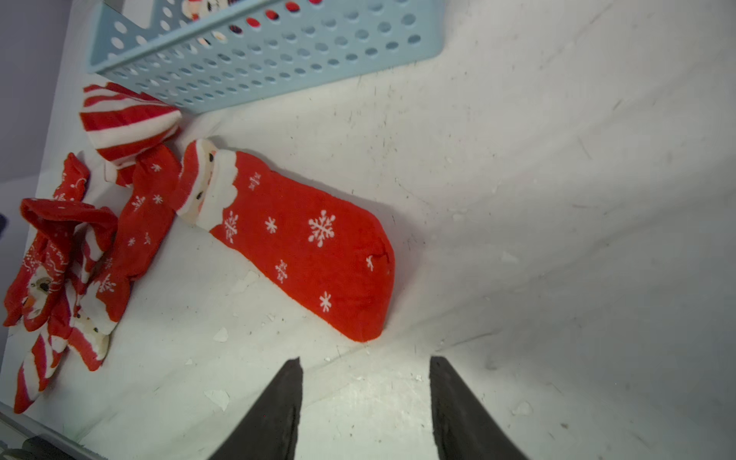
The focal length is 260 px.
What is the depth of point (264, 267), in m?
0.212
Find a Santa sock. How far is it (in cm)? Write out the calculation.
Location: (315, 242)
Edges: (262, 272), (319, 190)
Apparent size = √((319 - 262)² + (272 - 190)²) = 100 px
Physical size ≈ 8.0 cm
Depth = focal length · physical size / apparent size = 260 · 8.0 / 100 = 20.8 cm
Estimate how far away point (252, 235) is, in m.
0.220
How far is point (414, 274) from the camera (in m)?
0.170
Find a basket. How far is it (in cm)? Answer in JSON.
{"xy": [262, 50], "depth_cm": 18.2}
